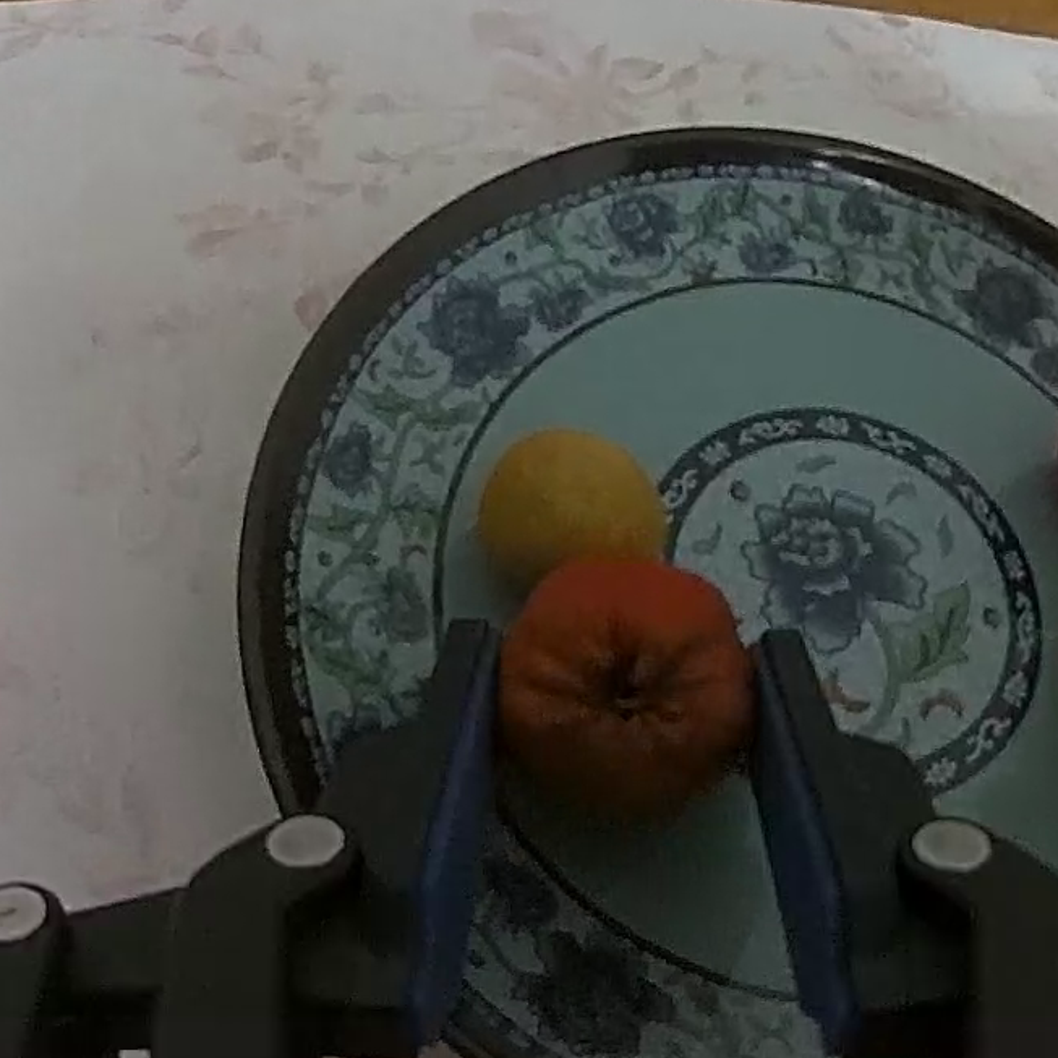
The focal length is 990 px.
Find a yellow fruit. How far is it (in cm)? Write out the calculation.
Location: (569, 506)
Edges: (474, 523), (653, 483)
Apparent span = sqrt((653 - 474)^2 + (523 - 483)^2) = 183 px
True span ≈ 2.4 cm
Distance = focal length * true span / apparent span = 990 * 2.4 / 183 = 13.0 cm
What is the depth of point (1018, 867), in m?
0.072
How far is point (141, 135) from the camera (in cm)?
19.2
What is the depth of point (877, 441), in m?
0.164
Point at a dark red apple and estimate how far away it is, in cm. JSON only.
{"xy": [626, 705], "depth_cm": 10.5}
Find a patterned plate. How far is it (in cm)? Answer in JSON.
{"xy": [529, 251], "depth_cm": 16.6}
